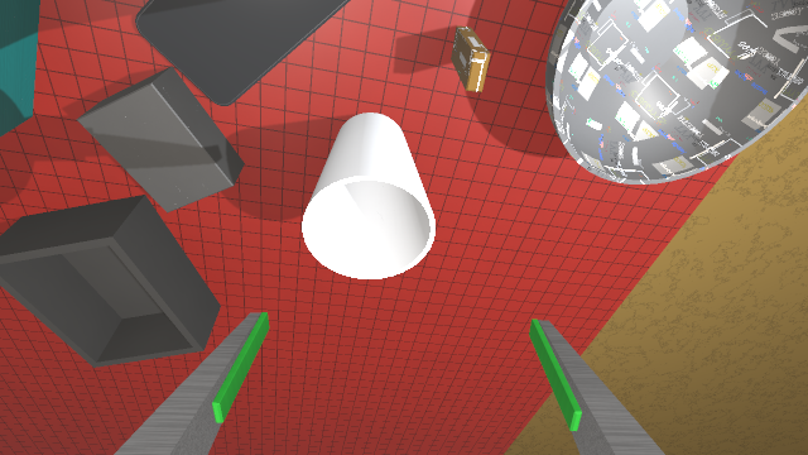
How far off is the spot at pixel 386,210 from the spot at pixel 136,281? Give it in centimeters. 26cm
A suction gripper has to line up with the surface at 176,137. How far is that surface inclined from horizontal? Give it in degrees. 0 degrees
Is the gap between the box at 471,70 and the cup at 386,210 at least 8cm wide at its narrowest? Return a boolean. false
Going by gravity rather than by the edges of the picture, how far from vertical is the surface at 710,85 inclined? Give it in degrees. 43 degrees
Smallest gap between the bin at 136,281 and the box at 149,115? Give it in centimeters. 3cm
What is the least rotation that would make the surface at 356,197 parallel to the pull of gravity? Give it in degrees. 6 degrees
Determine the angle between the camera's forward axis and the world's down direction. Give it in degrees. 39 degrees
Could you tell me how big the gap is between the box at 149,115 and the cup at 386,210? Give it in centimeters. 7cm
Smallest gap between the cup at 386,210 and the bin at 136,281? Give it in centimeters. 15cm
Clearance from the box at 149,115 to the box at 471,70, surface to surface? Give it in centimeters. 17cm
